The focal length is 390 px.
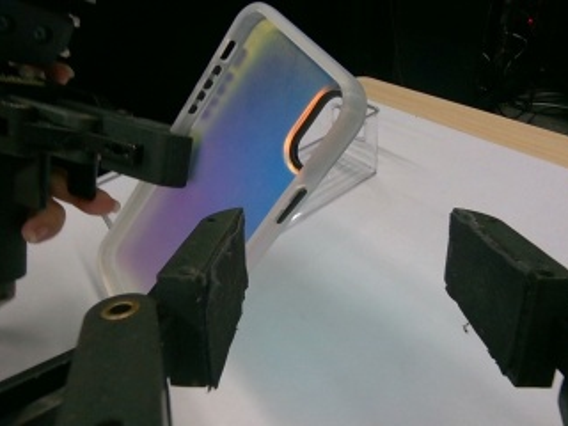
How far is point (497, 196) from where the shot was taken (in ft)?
1.136

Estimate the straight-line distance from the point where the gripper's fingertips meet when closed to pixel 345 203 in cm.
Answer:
26.8

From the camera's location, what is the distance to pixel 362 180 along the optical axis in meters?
0.399

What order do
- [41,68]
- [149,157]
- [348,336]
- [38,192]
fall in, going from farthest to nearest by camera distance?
[348,336] → [41,68] → [38,192] → [149,157]

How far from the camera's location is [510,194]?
345 millimetres

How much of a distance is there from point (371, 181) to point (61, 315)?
11.97 inches

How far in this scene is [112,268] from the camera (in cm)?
20.8

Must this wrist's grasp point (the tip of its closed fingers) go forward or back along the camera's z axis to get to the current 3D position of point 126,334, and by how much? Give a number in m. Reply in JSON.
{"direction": "back", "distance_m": 0.049}

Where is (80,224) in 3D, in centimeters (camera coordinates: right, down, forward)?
(-21.3, 1.2, 42.3)

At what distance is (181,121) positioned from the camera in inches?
6.90

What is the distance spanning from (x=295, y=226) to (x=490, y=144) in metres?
0.241

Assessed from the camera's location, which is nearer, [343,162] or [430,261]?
[430,261]

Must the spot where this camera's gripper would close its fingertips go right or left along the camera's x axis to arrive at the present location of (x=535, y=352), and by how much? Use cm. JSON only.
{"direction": "right", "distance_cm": 2.6}

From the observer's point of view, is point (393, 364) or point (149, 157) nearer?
point (149, 157)

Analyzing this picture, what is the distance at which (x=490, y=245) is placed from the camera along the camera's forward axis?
0.221 feet

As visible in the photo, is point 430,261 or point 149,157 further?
point 430,261

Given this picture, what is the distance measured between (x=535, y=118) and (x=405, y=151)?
1.579 m

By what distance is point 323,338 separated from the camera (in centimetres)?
26.8

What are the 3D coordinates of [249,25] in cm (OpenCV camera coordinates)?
(-1.4, -7.5, 15.5)

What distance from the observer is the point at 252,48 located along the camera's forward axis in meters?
0.155

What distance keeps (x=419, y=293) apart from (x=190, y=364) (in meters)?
0.244

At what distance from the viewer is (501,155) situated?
0.392 metres

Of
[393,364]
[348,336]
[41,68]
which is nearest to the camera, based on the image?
[41,68]

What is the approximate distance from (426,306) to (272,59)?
0.208m

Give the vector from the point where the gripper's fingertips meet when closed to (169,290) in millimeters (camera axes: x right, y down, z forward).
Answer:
(-37, 7, -43)

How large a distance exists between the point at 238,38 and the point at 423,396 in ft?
0.717

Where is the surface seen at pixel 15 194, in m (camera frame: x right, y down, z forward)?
(-0.133, -0.009, 0.202)
